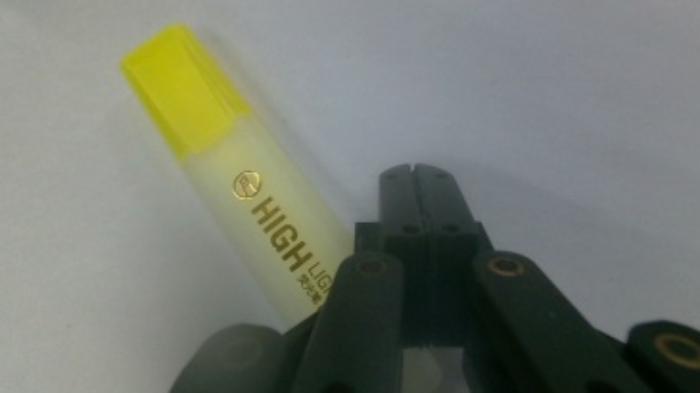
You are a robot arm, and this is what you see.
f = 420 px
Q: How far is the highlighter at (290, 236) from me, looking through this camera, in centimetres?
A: The depth is 11.1 cm.
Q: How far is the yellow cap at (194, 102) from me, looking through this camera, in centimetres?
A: The depth is 11.4 cm.
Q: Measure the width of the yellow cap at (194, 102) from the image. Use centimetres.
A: About 2.2 cm.
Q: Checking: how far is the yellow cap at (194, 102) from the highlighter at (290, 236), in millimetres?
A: Best guess: 45 mm.
